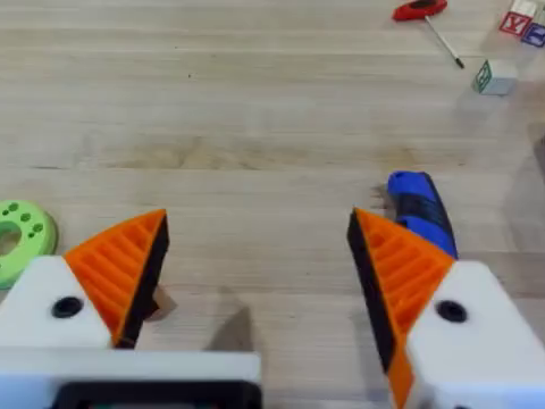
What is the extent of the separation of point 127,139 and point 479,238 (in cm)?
39.3

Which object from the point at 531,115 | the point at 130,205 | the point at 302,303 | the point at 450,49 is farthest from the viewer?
the point at 450,49

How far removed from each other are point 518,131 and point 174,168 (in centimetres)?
39.9

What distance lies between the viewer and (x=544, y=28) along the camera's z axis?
0.546 meters

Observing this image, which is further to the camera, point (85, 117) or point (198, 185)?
point (85, 117)

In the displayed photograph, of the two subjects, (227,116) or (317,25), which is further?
(317,25)

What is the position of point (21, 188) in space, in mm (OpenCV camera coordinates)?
(-273, -18, 435)

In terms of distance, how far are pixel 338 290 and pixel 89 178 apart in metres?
0.289

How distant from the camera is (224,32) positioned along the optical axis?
56.2 cm

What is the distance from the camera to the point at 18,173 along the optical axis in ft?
1.457

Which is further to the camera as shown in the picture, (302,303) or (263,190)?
(263,190)

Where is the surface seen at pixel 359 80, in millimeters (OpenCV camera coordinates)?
(109, -157, 529)

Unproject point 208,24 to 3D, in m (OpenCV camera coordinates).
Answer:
(-0.089, -0.250, 0.569)

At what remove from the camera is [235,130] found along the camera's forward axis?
0.483 metres

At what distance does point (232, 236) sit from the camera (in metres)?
0.419

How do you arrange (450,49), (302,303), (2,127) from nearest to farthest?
1. (302,303)
2. (2,127)
3. (450,49)

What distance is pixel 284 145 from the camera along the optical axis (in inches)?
18.70

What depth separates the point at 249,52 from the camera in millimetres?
544

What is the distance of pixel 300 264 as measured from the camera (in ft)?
1.343

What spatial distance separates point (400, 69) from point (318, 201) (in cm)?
22.5

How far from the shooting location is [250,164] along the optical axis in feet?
1.516

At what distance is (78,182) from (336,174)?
0.282 meters

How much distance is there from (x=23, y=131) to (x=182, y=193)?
21.3 cm
